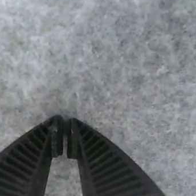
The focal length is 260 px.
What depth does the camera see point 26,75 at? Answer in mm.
109 mm
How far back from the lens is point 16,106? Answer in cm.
11 cm
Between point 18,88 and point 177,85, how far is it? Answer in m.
0.07 m
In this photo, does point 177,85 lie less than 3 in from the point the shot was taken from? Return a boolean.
false
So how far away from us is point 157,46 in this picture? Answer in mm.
114 mm
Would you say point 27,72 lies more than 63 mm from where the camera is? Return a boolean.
true
